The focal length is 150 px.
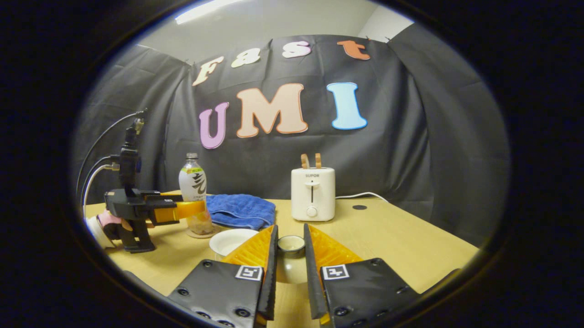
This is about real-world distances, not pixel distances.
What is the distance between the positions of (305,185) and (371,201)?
0.375 metres

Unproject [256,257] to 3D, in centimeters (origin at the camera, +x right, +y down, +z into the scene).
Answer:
(-2.5, 7.1, 8.1)

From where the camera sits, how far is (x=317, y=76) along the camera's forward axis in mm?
645

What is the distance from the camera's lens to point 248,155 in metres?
0.750

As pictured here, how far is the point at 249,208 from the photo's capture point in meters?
0.433

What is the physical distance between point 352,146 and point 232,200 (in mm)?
578

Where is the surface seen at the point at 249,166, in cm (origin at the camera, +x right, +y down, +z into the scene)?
(-22.9, -0.5, 75.5)

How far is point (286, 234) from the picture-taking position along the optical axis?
330mm

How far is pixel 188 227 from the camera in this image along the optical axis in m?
0.289

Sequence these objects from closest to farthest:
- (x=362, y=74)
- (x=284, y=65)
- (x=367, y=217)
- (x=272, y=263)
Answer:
(x=272, y=263) < (x=367, y=217) < (x=362, y=74) < (x=284, y=65)

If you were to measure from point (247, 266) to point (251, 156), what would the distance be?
2.370ft

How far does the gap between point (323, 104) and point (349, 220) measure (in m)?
0.611

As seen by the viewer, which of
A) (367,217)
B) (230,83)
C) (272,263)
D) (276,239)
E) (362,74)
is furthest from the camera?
(230,83)

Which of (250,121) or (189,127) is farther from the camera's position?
(189,127)

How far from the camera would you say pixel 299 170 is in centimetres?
41.9

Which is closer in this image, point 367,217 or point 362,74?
point 367,217

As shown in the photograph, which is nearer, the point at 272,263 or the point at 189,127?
the point at 272,263

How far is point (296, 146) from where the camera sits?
0.706 metres

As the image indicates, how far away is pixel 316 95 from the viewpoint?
66.2 centimetres

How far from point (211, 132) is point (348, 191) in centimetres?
88.6

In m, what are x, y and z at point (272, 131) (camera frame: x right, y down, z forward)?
(-0.101, -0.207, 0.713)

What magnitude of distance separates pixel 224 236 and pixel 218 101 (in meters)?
0.895

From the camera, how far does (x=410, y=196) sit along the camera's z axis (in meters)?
0.583
